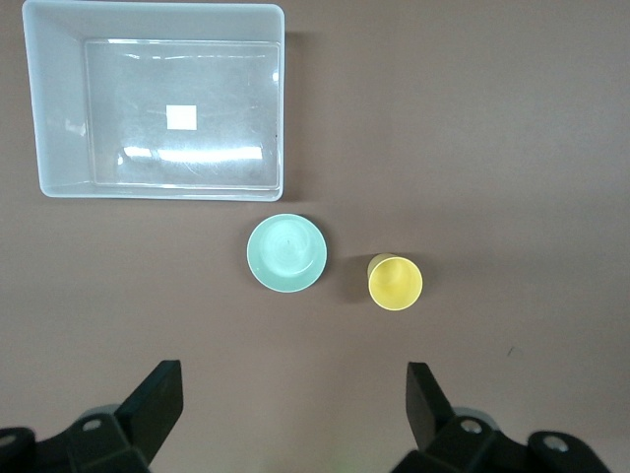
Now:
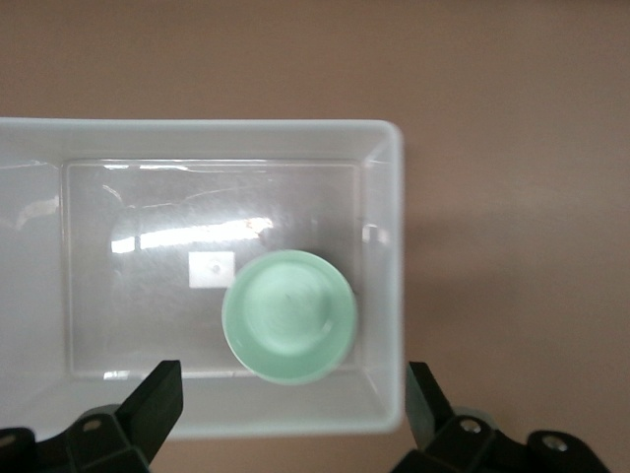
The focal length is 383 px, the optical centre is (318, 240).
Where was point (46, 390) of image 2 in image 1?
[81, 187]
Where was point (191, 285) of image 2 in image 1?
[169, 127]
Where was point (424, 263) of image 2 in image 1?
[326, 118]
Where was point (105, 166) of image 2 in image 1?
[110, 43]
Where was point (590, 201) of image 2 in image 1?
[449, 76]
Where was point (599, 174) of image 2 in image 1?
[457, 56]
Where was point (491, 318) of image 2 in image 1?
[372, 159]
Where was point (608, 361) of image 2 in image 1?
[455, 193]
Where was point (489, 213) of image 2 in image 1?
[373, 83]
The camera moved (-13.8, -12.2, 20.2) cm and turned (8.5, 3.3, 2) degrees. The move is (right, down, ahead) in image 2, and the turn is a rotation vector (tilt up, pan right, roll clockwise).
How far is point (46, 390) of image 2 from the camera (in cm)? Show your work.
Same point in image 1: (81, 187)
Lens distortion: small
With the camera's turn undone = (81, 187) rotated by (-8.5, -3.3, -2) degrees = (51, 252)
Disparity in y = 252 - 390 = -138 px
Pixels from centre = 252 - 240 = 12 px
Depth = (focal length * move down - pixels from centre * move ahead) / disparity = (383 * (-12.2) - 12 * 20.2) / (-138) = (-4672.6 - 242.4) / (-138) = -4915 / (-138) = 35.6 cm
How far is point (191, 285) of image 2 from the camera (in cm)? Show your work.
Same point in image 1: (169, 127)
Lens distortion: small
With the camera's turn undone = (169, 127) rotated by (-8.5, -3.3, -2) degrees = (145, 190)
Disparity in y = 190 - 285 = -95 px
Pixels from centre = 190 - 240 = -50 px
Depth = (focal length * move down - pixels from centre * move ahead) / disparity = (383 * (-12.2) - (-50) * 20.2) / (-95) = (-4672.6 - (-1010)) / (-95) = -3662.6 / (-95) = 38.6 cm
